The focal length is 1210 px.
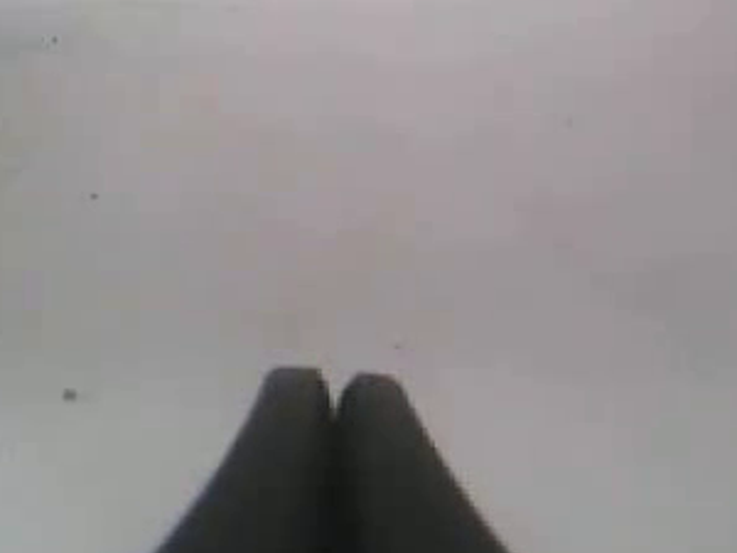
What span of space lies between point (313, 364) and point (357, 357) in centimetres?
1.3

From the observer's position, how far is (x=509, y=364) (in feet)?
1.161

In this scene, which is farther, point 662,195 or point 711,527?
point 662,195

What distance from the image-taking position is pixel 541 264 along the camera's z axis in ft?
1.263

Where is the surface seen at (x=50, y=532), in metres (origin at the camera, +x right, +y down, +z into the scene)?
(-0.078, 0.062, 0.306)

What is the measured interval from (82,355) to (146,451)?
0.040 meters

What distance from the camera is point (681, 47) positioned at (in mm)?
481

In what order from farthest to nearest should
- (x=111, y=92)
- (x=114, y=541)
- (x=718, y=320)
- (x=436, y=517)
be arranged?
(x=111, y=92), (x=718, y=320), (x=114, y=541), (x=436, y=517)

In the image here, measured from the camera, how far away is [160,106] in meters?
0.434

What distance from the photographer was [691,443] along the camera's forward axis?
338 millimetres

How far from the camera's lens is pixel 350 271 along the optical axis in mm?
377

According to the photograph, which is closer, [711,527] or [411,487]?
[411,487]

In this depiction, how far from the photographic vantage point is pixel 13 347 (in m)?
0.347

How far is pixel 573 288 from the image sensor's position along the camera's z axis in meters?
0.378

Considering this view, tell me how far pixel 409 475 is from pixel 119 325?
0.884 ft

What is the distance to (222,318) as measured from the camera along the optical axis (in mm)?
361

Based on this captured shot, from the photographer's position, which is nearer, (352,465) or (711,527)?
(352,465)

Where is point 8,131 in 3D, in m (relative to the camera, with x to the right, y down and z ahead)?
(-0.126, -0.051, 0.419)

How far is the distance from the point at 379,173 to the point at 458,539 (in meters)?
0.329

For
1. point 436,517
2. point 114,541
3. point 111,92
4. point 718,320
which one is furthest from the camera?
point 111,92

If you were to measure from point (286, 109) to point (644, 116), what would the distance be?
132 mm

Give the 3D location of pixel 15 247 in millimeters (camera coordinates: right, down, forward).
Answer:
(-110, -9, 377)

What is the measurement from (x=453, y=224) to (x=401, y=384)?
0.071 m
